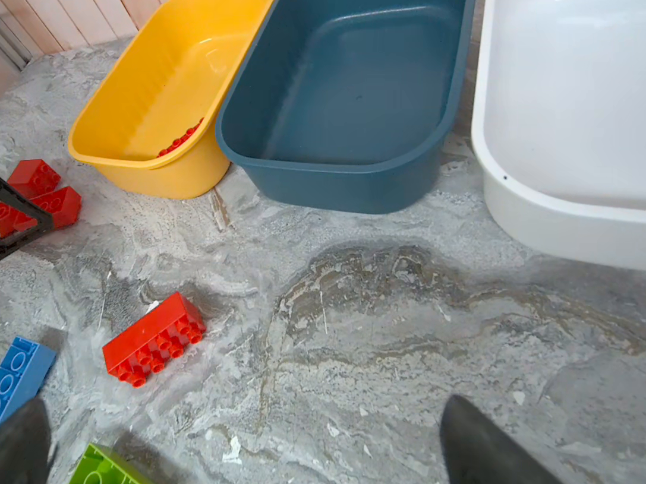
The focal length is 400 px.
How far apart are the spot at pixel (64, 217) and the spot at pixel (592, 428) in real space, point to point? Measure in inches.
16.7 in
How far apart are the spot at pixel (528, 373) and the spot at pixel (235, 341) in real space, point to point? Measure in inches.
6.8 in
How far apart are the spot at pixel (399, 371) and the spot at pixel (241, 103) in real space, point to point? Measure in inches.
8.4 in
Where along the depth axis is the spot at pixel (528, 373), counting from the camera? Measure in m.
0.240 m
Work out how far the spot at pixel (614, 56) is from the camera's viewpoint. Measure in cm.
31.9 cm
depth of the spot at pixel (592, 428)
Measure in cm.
22.5 cm
